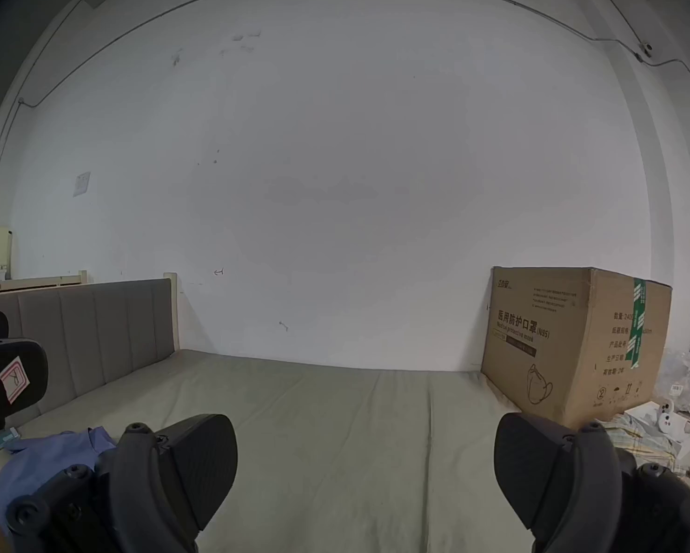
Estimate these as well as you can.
Estimate how far from the lens the point at (447, 254) is. In meters, please. Answer in JSON. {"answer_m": 1.083}
How far does the point at (313, 71) lie from the point of view of this shot? In meters, please. Answer in JSON. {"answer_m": 1.106}
What is the depth value of the point at (210, 309)? In meters, please. Answer in JSON. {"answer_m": 1.158}
